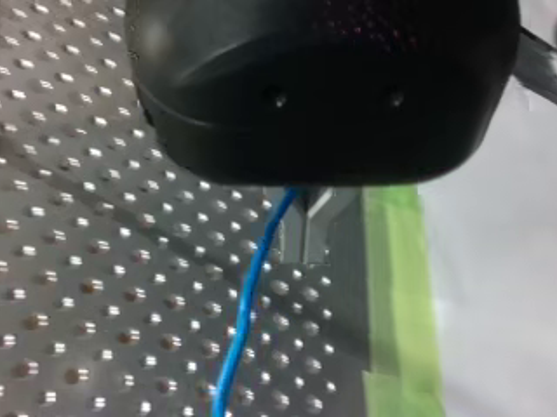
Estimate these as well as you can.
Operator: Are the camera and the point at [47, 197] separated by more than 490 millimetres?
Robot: Nope
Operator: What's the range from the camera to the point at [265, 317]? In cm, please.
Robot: Roughly 27.9 centimetres from the viewpoint.
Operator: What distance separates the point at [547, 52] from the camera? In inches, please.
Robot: It's roughly 24.8 inches from the lens.
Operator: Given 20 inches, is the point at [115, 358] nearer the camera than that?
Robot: Yep
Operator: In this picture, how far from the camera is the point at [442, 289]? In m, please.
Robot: I'd say 0.362 metres.
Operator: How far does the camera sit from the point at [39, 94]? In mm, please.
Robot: I'd say 266 millimetres.
